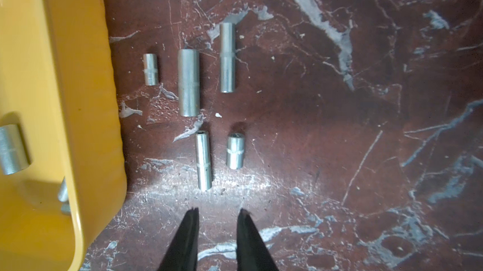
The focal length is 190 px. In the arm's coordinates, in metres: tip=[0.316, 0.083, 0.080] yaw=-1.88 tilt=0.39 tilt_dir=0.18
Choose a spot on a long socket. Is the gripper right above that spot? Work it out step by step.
Long socket: at (189, 56)
Where the gripper would land: (231, 169)
Offset right in the picture: about -0.032 m
Offset up in the picture: about 0.082 m
Picture right, in the arm's axes = (cos(yaw), sin(yaw)) = (cos(-1.88), sin(-1.88)) = (-0.304, -0.953)
Picture up, in the arm's axes = (-sin(yaw), cos(yaw)) = (0.953, -0.304)
Move = offset right * picture right + offset up * picture up = -0.032 * (-0.304, -0.953) + 0.082 * (0.953, -0.304) = (0.088, 0.006) m
Target = tip + move = (0.316, 0.083) + (0.088, 0.006) = (0.404, 0.089) m
Length of the move = sqrt(0.088^2 + 0.006^2) = 0.088 m
Lined up (within 0.02 m)? 0.088 >= 0.02, so no
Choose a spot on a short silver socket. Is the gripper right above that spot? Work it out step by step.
Short silver socket: at (236, 138)
Where the gripper would land: (231, 169)
Offset right in the picture: about 0.003 m
Offset up in the picture: about 0.024 m
Picture right, in the arm's axes = (cos(yaw), sin(yaw)) = (cos(-1.88), sin(-1.88)) = (-0.304, -0.953)
Picture up, in the arm's axes = (-sin(yaw), cos(yaw)) = (0.953, -0.304)
Move = offset right * picture right + offset up * picture up = 0.003 * (-0.304, -0.953) + 0.024 * (0.953, -0.304) = (0.022, -0.010) m
Target = tip + move = (0.316, 0.083) + (0.022, -0.010) = (0.338, 0.073) m
Length of the move = sqrt(0.022^2 + (-0.010)^2) = 0.024 m
Lined up (within 0.02 m)? 0.024 >= 0.02, so no
